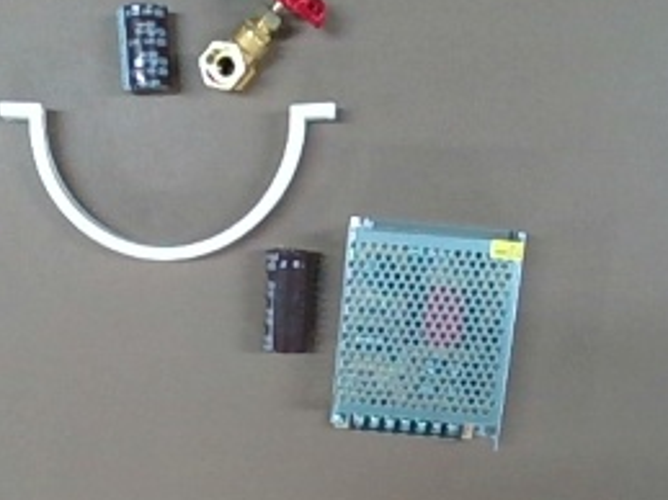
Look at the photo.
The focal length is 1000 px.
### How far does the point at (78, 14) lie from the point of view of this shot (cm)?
61.2

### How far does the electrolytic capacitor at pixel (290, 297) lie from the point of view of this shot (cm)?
60.3

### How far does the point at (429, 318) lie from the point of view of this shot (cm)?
59.0

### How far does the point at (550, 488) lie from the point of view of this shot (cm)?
63.3

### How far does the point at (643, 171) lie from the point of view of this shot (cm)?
62.4

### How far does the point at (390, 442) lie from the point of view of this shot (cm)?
63.0

